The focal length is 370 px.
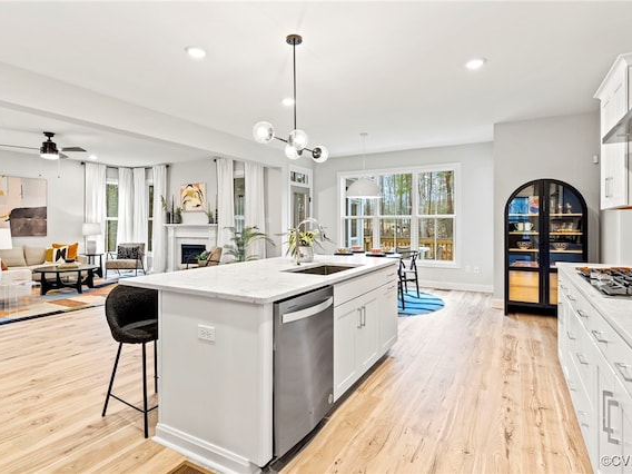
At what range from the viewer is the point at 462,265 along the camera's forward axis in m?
7.06

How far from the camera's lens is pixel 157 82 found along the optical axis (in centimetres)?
388

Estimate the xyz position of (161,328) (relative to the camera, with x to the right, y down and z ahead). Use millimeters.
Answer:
(-892, 531, 2125)

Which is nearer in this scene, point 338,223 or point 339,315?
point 339,315

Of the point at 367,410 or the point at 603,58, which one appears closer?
the point at 367,410

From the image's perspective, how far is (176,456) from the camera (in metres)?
1.99

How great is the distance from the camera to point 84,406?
2533 mm

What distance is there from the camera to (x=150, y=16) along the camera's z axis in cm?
265

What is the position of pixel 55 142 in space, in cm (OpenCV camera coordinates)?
(-472, -170, 663)

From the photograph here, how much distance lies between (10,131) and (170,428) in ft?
20.9

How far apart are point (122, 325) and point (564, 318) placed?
10.5 ft

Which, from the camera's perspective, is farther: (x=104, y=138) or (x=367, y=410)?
(x=104, y=138)

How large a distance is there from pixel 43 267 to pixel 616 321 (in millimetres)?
8161

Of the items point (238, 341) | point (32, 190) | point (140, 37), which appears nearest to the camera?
point (238, 341)

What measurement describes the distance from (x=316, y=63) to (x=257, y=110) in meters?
1.59

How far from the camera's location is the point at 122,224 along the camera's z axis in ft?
31.8

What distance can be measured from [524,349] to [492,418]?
1622mm

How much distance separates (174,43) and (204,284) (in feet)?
7.12

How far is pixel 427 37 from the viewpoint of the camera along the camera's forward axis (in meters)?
2.97

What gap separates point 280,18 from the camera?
269 cm

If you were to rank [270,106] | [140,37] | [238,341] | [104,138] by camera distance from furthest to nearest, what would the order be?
1. [104,138]
2. [270,106]
3. [140,37]
4. [238,341]

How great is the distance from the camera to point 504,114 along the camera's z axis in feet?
16.4

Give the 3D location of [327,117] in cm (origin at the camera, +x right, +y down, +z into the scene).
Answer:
(16, -169, 520)
